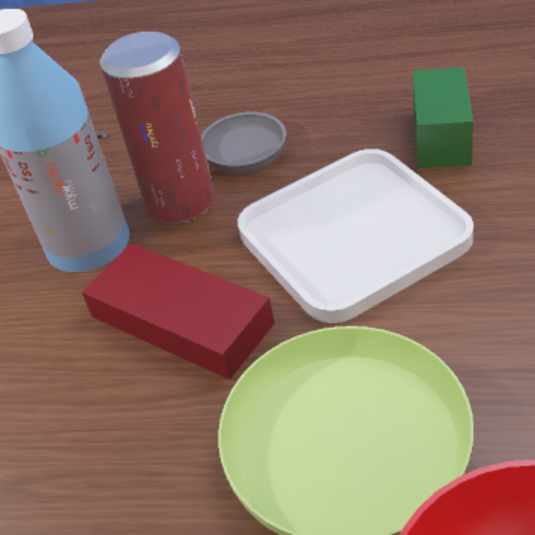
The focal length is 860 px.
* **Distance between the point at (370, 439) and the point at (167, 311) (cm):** 15.0
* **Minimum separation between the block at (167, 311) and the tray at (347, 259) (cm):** 2.1
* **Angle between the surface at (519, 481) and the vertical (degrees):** 14
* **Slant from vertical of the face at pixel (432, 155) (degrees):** 0
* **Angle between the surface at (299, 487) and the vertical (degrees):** 90
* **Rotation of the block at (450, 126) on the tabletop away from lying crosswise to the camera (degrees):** 86
